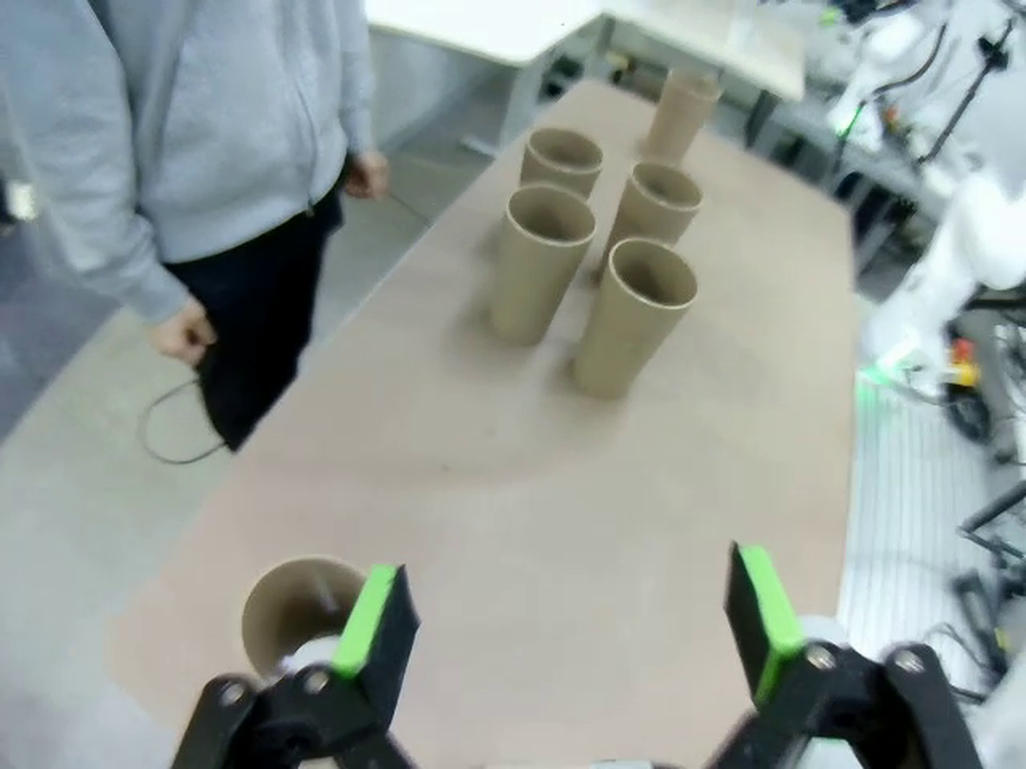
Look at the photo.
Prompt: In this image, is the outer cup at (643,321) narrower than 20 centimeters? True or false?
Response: true

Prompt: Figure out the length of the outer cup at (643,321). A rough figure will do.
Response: around 17 centimeters

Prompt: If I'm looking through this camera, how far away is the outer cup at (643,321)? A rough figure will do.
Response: around 49 centimeters

